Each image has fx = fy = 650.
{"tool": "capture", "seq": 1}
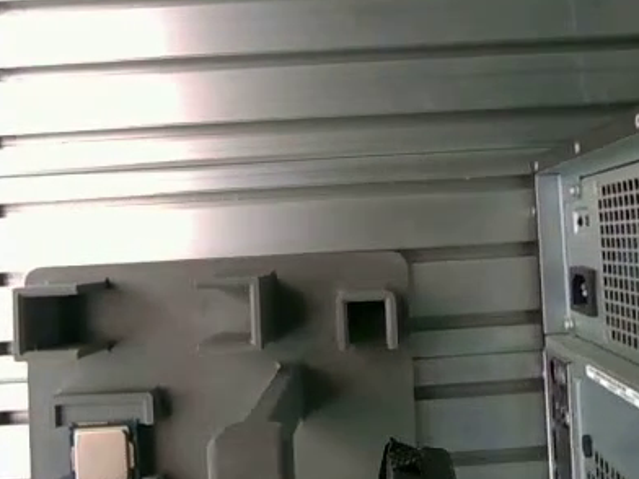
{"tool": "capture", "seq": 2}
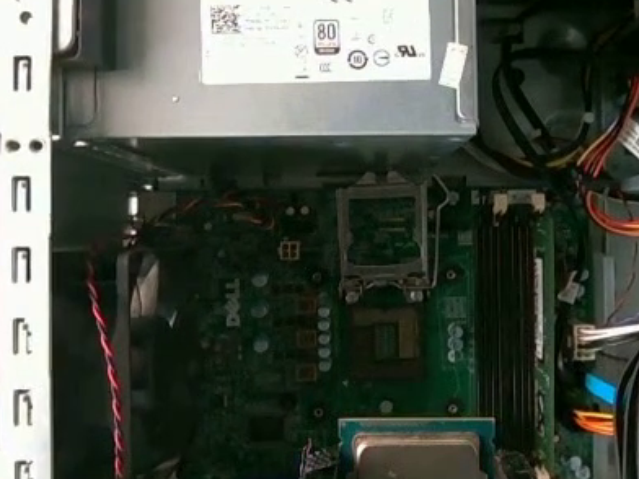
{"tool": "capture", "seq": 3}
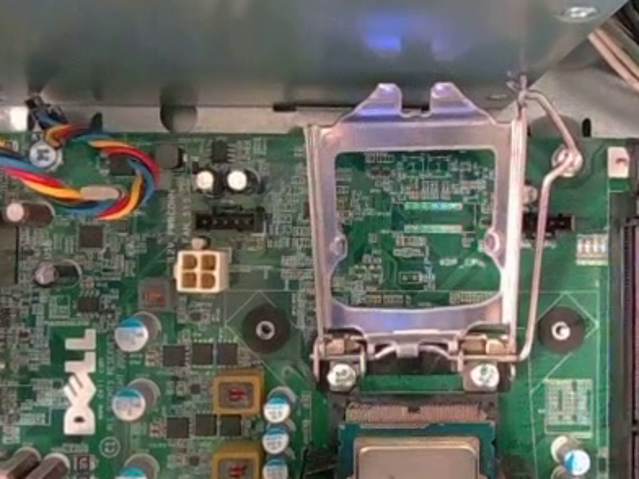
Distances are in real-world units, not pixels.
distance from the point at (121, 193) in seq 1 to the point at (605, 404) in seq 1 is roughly 11.2 inches
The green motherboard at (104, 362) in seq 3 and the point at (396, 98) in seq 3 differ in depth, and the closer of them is the point at (396, 98) in seq 3.
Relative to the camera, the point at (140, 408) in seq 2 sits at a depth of 10.1 inches.
